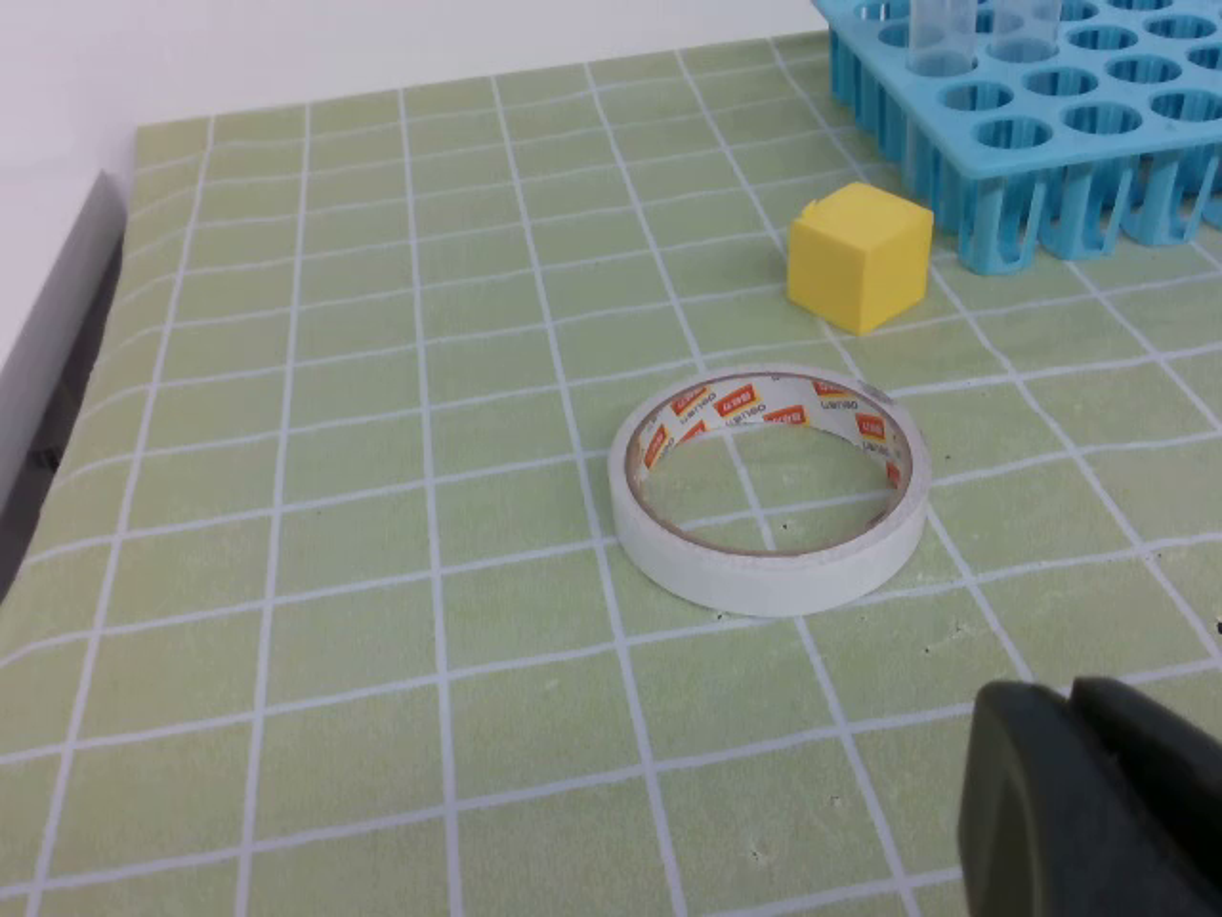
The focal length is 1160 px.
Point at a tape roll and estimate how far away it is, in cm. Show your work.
Position in the image: (766, 583)
Opposite edges: (611, 490), (928, 490)
Size in the image = 928 - 611 = 317 px
Actual size ≈ 9.0 cm
Distance from the camera = focal length × actual size / size in the image = 1160 × 9.0 / 317 = 32.9 cm
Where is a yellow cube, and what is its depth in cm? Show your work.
Position in the image: (860, 243)
Opposite edges: (849, 330), (866, 186)
Size in the image = √((866 - 849)² + (330 - 186)²) = 145 px
Actual size ≈ 5.2 cm
Distance from the camera = focal length × actual size / size in the image = 1160 × 5.2 / 145 = 41.6 cm
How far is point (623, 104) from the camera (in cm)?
59.5
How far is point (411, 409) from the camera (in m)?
0.41
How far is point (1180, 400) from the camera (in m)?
0.38
